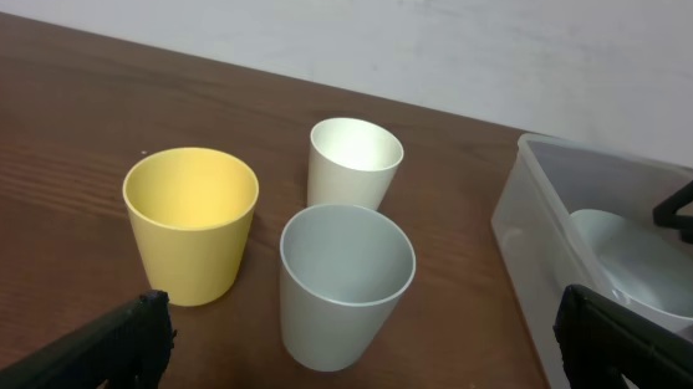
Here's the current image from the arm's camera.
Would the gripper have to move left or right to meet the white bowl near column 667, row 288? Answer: right
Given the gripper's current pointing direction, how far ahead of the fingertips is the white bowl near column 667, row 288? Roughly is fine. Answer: around 19 cm
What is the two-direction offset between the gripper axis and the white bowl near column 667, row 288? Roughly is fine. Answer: 26 cm right and 17 cm down
